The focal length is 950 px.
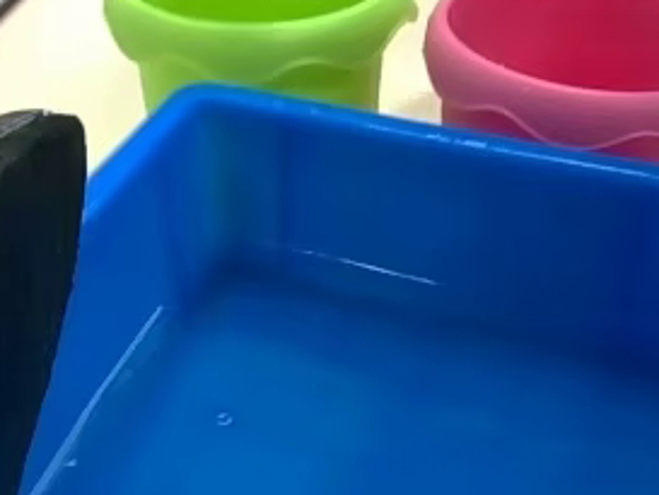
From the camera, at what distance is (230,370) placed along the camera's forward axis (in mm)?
297

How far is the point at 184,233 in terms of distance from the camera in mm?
302

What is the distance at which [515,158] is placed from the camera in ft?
0.893

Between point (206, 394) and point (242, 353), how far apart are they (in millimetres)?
20

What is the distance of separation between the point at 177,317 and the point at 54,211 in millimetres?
226

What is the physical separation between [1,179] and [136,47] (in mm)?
261

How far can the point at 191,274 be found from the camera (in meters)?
0.313

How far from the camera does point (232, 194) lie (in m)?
0.307

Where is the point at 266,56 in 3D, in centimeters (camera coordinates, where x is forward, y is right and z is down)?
(30.8, -2.1, -6.3)

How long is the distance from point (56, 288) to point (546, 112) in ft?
0.715

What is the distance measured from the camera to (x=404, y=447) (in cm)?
27.4

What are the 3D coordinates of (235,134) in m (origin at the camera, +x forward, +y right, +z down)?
(0.296, -0.029, -0.036)

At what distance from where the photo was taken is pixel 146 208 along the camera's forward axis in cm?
27.9

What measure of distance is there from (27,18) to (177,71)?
27.2 cm

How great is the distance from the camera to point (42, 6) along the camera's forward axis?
0.559 m

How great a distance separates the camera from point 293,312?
0.317m

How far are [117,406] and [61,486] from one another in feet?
0.103

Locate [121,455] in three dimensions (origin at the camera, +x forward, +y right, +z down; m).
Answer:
(0.270, -0.058, 0.058)
